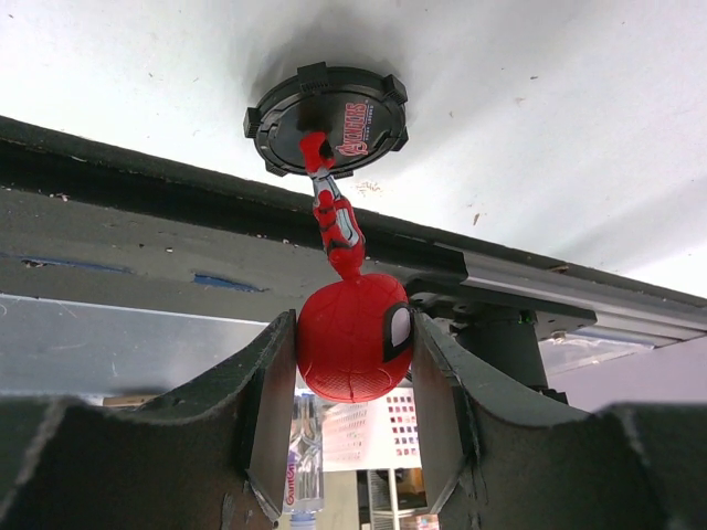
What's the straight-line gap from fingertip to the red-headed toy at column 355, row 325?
1.9 centimeters
